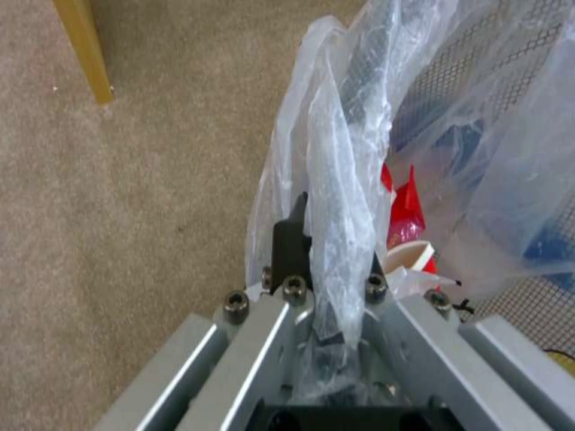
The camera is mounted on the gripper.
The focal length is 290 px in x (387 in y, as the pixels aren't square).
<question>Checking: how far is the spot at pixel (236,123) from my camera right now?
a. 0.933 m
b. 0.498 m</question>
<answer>b. 0.498 m</answer>
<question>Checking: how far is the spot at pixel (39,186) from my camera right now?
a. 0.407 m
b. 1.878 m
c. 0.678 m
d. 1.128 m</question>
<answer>a. 0.407 m</answer>
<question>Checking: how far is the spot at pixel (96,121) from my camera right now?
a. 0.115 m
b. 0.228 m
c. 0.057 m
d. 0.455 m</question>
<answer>d. 0.455 m</answer>
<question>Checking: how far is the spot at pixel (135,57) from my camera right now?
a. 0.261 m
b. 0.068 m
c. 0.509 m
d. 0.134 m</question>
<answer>c. 0.509 m</answer>
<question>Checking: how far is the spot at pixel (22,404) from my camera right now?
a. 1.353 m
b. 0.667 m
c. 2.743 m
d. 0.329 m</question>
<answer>d. 0.329 m</answer>
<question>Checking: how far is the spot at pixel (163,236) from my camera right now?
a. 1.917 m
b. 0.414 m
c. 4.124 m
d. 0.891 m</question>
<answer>b. 0.414 m</answer>
